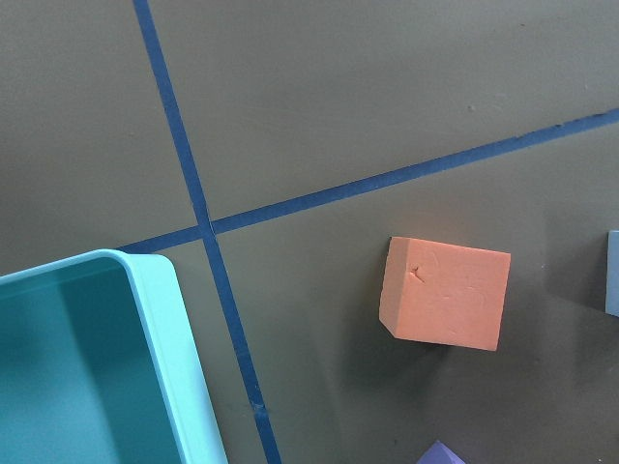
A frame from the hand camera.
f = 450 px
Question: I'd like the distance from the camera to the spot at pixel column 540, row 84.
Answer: 32.6 centimetres

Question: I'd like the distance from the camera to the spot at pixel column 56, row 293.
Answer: 31.4 centimetres

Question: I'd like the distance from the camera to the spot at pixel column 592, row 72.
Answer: 32.8 centimetres

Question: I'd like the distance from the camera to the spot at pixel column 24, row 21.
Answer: 30.9 centimetres

